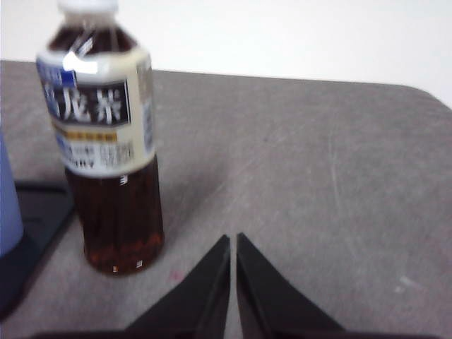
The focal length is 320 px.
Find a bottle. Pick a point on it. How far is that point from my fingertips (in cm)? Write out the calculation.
Where the fingertips would meet: at (234, 244), depth ≈ 12.3 cm
Bottle: at (94, 70), depth ≈ 16.5 cm
Forward = object depth - fingertip depth = 16.5 - 12.3 = 4.2 cm
Right of the fingertips ≈ -7.2 cm
Down from the fingertips ≈ -8.0 cm
Distance = √(forward² + right² + down²) = √(4.2² + (-7.2)² + (-8.0)²) = 11.6 cm
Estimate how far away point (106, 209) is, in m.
0.215
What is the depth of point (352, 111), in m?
0.571
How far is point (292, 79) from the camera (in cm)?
69.5
